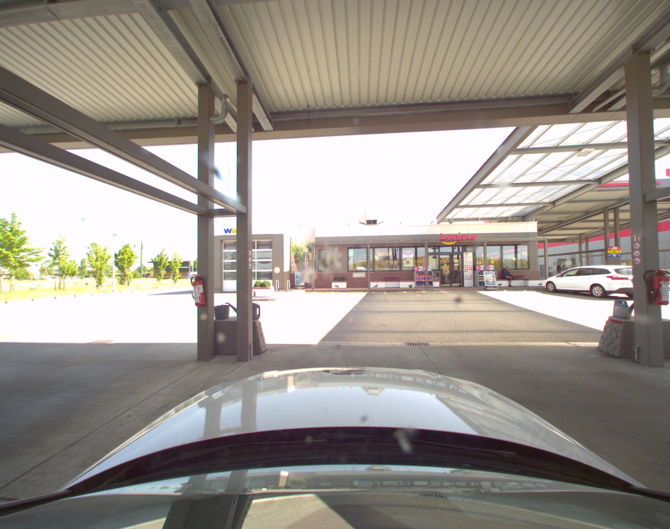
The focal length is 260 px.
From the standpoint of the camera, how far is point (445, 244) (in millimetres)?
18131

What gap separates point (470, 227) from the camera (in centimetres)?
1802

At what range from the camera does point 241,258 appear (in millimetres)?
4464

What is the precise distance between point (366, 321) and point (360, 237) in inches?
459

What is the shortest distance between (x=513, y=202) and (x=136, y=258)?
38941mm

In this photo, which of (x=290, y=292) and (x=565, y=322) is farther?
(x=290, y=292)

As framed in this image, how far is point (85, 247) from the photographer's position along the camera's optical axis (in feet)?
83.2

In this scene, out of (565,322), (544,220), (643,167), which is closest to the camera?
(643,167)

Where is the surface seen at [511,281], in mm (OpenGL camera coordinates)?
(11646, -1095, -17043)

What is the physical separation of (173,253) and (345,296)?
113ft

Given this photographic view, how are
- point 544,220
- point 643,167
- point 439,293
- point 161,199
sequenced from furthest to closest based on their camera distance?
point 544,220, point 439,293, point 643,167, point 161,199

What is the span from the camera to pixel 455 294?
1409 cm

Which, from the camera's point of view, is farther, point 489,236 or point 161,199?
point 489,236

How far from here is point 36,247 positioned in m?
22.6

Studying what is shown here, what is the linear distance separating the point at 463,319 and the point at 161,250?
153 ft

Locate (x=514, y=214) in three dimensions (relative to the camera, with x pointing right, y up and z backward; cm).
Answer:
(1210, 334, -1748)

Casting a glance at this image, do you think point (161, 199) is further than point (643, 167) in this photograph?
No

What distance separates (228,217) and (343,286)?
46.1 feet

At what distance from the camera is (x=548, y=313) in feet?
27.0

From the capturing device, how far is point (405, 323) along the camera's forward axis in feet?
23.6

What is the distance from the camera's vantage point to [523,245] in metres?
19.2

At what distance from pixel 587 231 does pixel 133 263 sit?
52.0 metres

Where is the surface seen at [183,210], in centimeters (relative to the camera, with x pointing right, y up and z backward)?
(-233, 82, -411)
